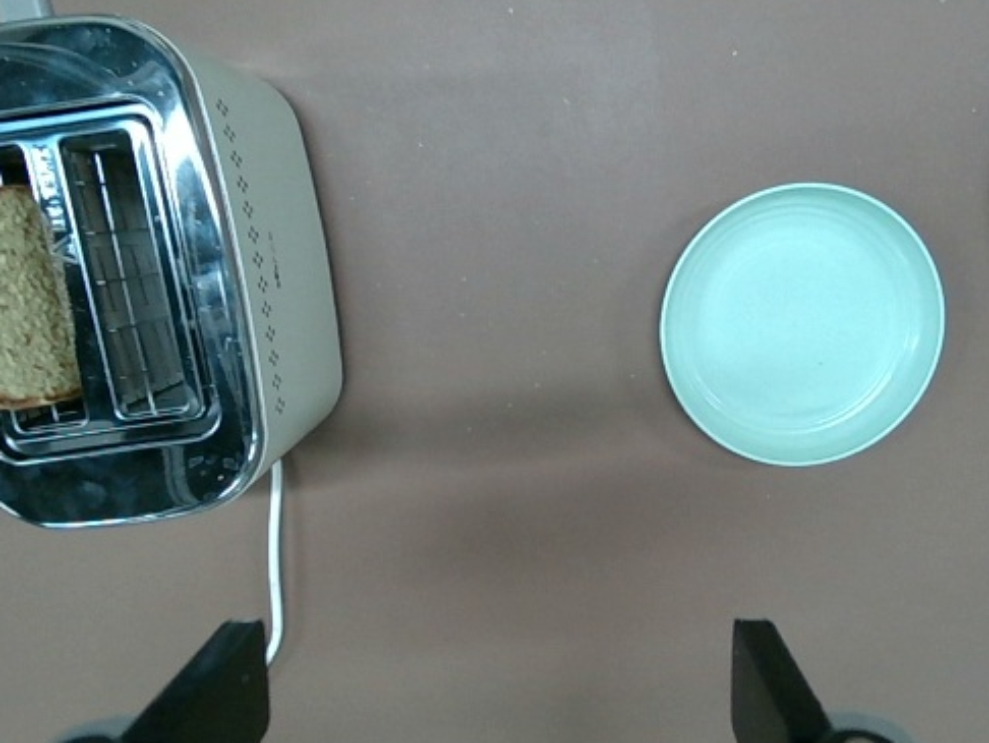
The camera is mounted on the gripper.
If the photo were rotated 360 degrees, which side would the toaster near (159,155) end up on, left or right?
Left
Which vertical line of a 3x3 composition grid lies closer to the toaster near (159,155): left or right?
Left
